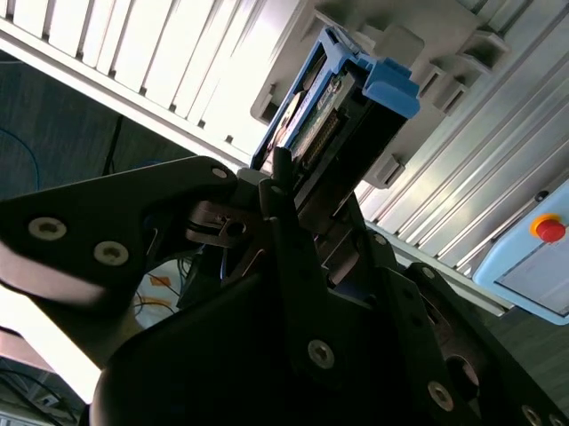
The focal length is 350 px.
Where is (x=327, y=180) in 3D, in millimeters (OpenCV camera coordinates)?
(16, -11, 126)

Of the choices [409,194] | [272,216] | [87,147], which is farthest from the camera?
[87,147]

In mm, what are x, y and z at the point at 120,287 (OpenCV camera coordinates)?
(-31, 15, 66)

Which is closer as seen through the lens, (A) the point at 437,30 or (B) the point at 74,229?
(B) the point at 74,229

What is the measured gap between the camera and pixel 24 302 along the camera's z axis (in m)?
0.066

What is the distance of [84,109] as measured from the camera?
1275 mm

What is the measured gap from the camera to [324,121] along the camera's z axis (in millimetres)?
132

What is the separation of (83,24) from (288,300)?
17.88 inches

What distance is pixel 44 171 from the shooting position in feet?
4.650

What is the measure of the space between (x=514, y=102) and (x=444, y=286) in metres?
0.400

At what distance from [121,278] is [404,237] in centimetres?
50.3

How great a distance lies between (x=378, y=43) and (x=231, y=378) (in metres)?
0.272

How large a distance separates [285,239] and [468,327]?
0.199 ft

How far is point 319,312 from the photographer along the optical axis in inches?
3.02

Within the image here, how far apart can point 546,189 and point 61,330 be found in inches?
21.99

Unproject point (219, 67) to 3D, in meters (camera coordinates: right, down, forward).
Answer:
(-0.076, -0.168, 0.411)

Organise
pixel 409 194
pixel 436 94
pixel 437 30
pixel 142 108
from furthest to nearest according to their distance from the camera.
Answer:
pixel 409 194 > pixel 142 108 > pixel 436 94 > pixel 437 30

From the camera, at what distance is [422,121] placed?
1.386 feet

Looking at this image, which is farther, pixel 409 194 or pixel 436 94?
pixel 409 194

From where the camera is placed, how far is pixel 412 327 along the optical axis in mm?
84

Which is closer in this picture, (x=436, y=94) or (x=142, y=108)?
(x=436, y=94)

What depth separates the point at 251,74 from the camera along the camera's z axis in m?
0.414

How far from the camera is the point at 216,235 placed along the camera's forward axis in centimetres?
11.0
